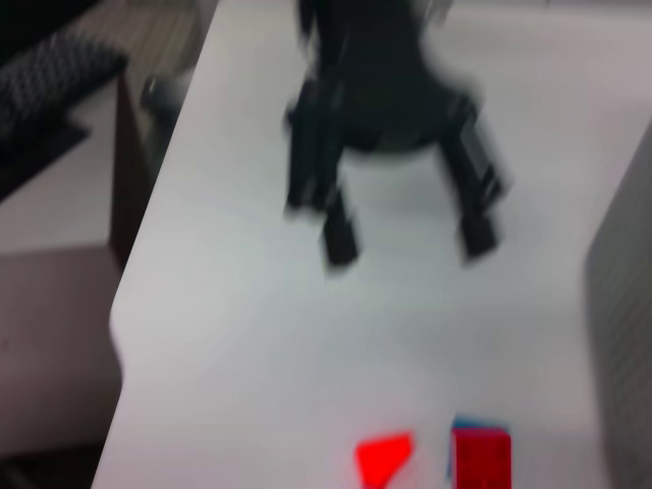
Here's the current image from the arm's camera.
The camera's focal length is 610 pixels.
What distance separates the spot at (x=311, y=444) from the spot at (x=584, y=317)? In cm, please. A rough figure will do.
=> around 19 cm
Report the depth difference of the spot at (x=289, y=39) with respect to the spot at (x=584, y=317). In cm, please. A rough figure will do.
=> around 20 cm
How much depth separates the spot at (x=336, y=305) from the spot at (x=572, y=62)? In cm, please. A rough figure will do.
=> around 17 cm
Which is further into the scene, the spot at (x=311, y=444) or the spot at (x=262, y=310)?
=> the spot at (x=262, y=310)
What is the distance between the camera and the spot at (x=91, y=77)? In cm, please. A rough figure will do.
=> around 85 cm
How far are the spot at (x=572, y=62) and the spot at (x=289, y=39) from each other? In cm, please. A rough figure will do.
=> around 27 cm
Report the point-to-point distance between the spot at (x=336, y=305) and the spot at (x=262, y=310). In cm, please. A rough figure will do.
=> around 5 cm
